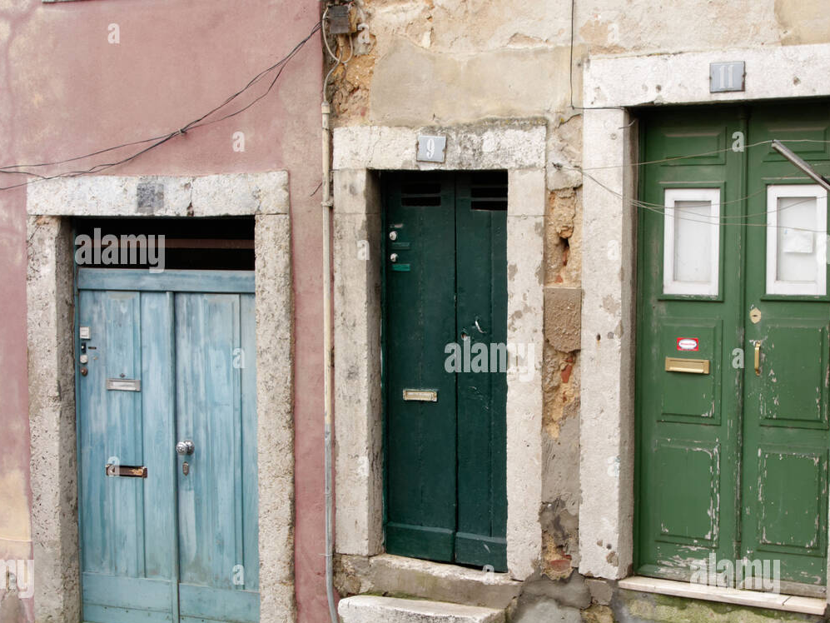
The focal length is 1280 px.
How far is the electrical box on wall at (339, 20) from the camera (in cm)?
727.3
